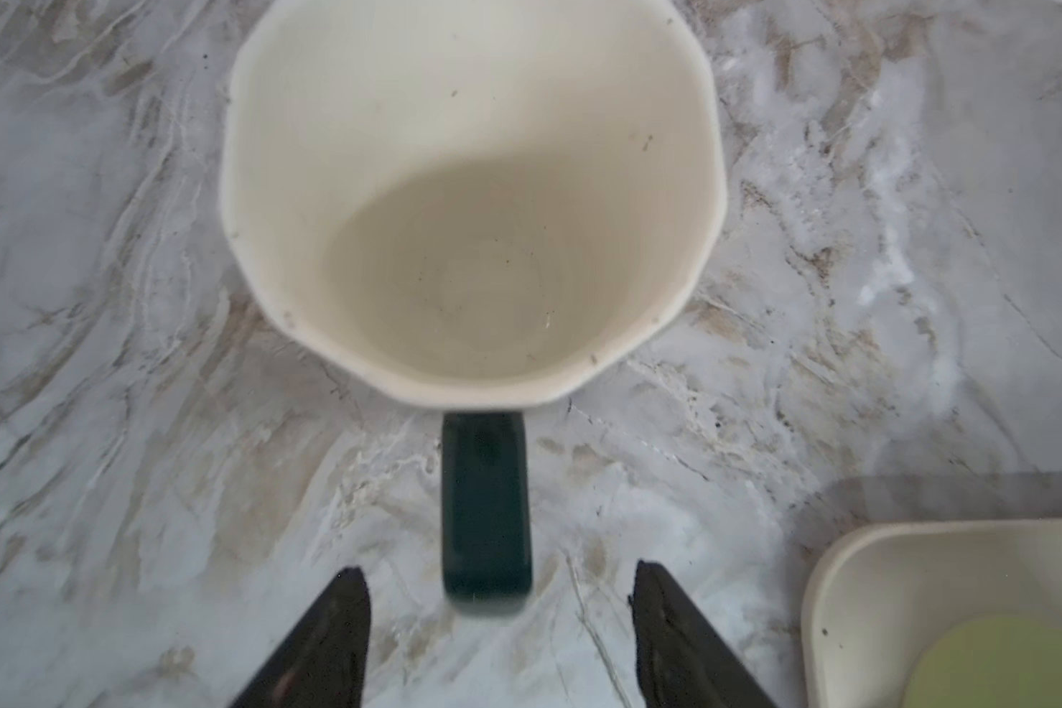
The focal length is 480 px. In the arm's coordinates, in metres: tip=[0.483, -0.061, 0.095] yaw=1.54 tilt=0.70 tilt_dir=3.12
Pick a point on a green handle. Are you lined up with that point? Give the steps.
Green handle: at (487, 540)
Where the gripper would land if lowered vertically: (500, 602)
Gap right in the image ≈ -0.002 m
Gap up in the image ≈ 0.013 m
Image right, in the arm's axes = (cos(yaw), sin(yaw)) = (cos(1.54), sin(1.54)) = (0.031, 1.000)
Image up, in the arm's axes = (-sin(yaw), cos(yaw)) = (-1.000, 0.031)
Move = gap right * image right + gap up * image up = -0.002 * (0.031, 1.000) + 0.013 * (-1.000, 0.031) = (-0.013, -0.002) m
Target = tip + move = (0.483, -0.061) + (-0.013, -0.002) = (0.470, -0.063) m
Length of the move = sqrt((-0.013)^2 + (-0.002)^2) = 0.013 m
Lined up (within 0.02 m)? 0.013 < 0.02, so yes
